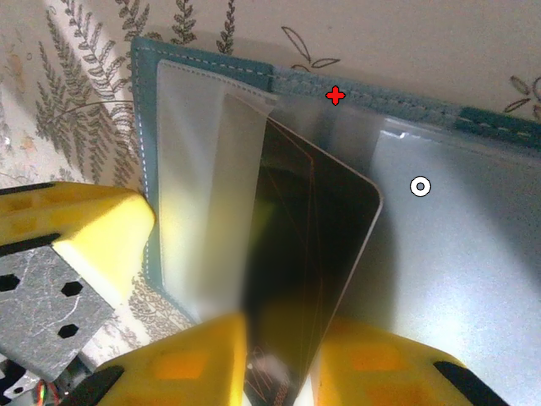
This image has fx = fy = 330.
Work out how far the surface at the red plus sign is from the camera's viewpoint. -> ~3.0 inches
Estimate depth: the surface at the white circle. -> ~2.6 inches
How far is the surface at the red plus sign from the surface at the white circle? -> ~1.1 inches
